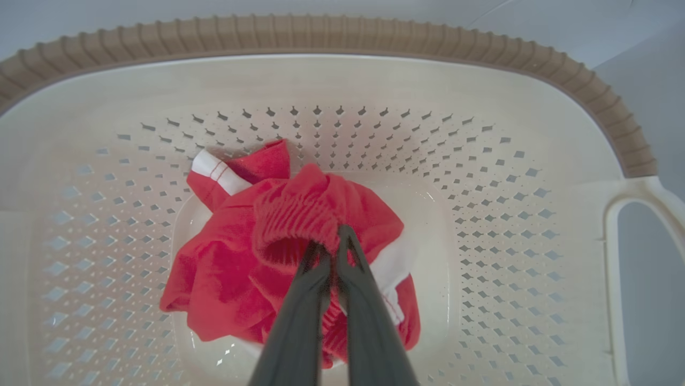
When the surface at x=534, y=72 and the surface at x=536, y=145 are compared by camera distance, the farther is the surface at x=536, y=145.
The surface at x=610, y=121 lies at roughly 0.108 m from the camera.
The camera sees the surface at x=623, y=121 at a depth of 0.104 m.
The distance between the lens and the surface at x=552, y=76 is 0.111 m.
